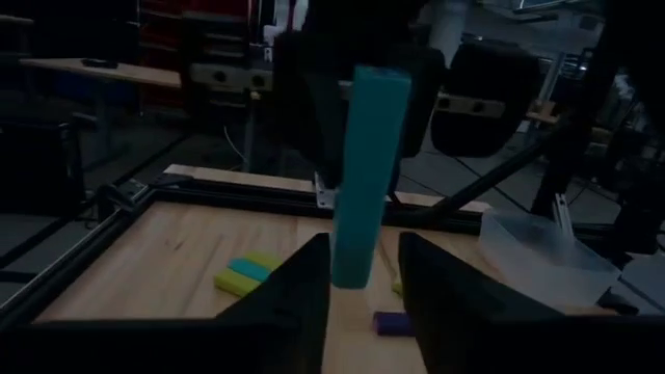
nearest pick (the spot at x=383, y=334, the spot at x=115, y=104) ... The spot at x=383, y=334
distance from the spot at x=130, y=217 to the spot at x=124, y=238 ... 0.042 m
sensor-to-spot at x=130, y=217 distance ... 0.497 m
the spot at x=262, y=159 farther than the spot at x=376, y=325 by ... 2.574 m
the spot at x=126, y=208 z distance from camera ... 0.495 m
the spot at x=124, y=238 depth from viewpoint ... 0.465 m
